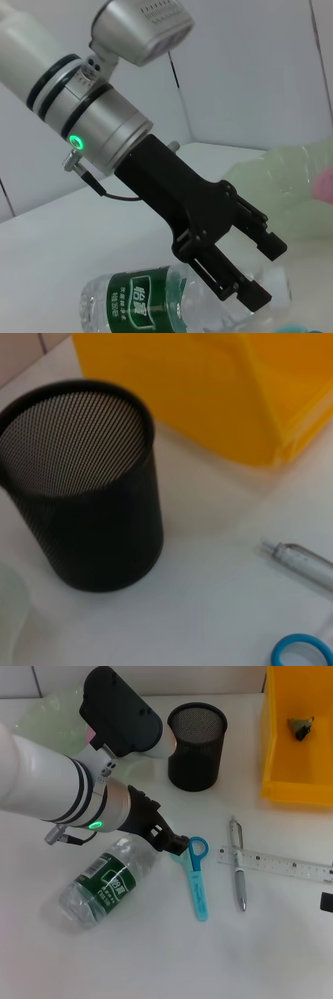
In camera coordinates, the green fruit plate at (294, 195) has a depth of 62cm.
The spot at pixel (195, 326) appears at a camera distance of 40cm.
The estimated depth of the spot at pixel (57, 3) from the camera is 90cm.
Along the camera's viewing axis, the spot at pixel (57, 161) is 95cm out.
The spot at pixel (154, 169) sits 36cm from the camera.
